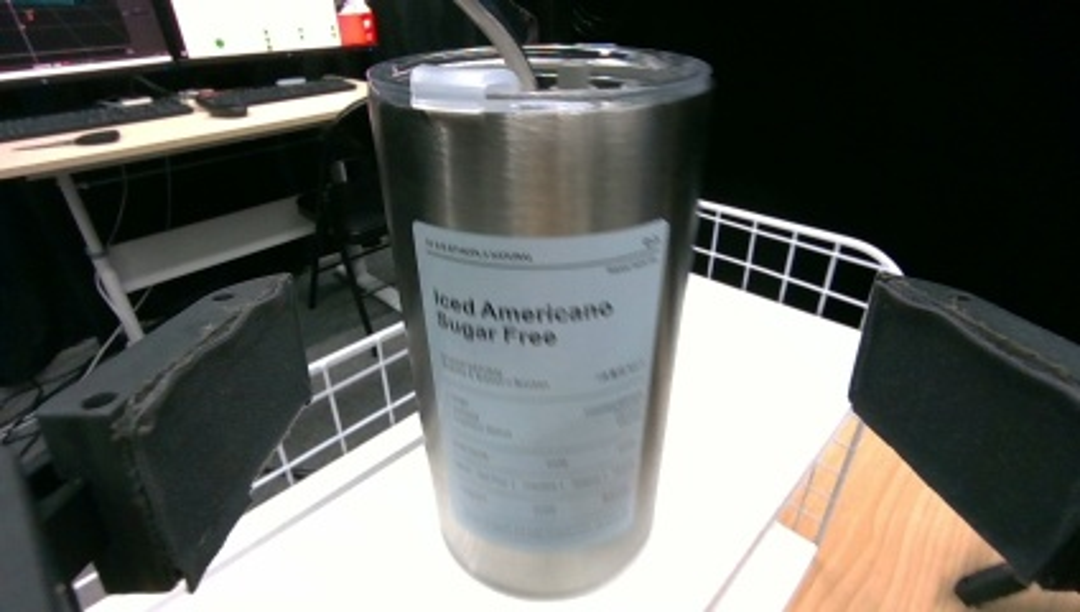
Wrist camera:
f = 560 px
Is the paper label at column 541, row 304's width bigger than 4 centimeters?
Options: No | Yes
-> Yes
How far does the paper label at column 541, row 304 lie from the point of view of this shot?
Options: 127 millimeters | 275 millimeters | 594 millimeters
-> 127 millimeters
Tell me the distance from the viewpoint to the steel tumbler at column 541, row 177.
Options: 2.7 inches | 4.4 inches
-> 4.4 inches
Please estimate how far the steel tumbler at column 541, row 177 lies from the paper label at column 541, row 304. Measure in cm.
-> 3.0 centimeters
